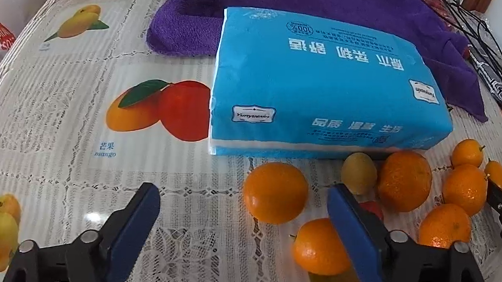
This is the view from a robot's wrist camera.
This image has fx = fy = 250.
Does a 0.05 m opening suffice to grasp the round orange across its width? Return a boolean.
True
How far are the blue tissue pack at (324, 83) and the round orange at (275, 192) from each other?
Straight line: 0.059 m.
